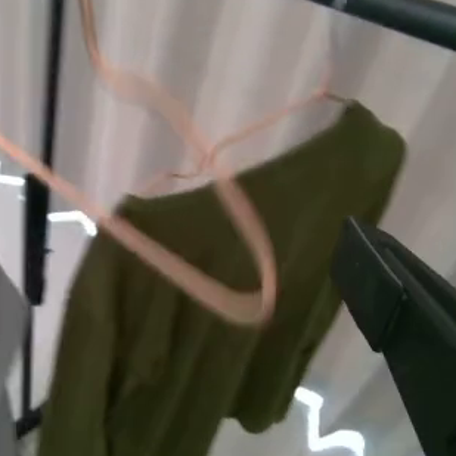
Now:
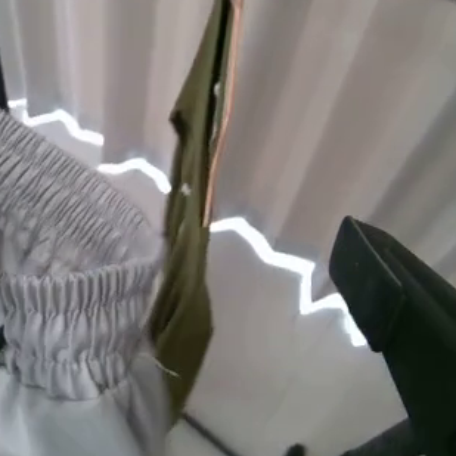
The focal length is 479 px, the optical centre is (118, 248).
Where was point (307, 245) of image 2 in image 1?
[324, 380]
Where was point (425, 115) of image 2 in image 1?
[455, 257]
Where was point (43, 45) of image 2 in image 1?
[79, 153]
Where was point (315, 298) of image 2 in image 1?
[329, 440]
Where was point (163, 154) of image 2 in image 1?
hidden
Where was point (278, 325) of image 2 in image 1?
out of view
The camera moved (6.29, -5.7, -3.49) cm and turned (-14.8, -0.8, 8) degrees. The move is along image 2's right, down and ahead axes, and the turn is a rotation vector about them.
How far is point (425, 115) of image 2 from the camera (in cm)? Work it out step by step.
In image 1: (455, 257)
Lens distortion: too large to triangulate
Depth by eye: about 97.3 cm
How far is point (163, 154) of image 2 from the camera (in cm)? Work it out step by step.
In image 1: hidden, so can't triangulate
Depth by eye: about 159.5 cm
